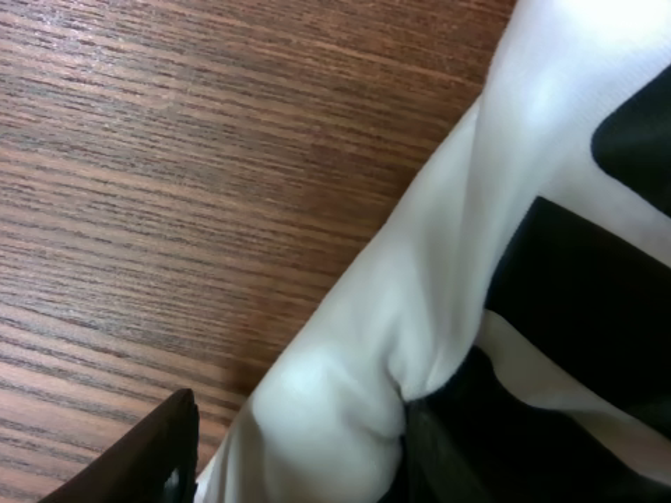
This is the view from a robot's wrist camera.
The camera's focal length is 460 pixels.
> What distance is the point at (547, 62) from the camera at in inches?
~3.2 inches
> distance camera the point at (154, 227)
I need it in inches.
~3.8 inches
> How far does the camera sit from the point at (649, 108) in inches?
~3.4 inches
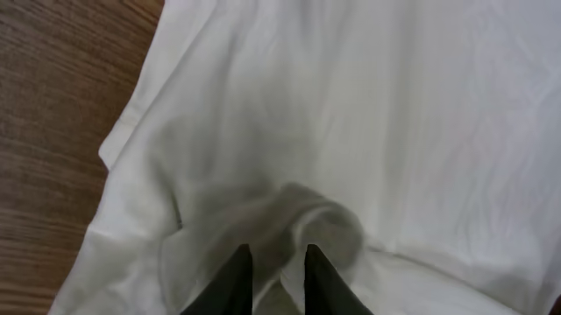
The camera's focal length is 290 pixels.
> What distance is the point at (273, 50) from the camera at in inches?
~5.5 inches
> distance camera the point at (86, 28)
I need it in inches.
~4.1 inches
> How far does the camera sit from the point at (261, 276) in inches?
~6.7 inches
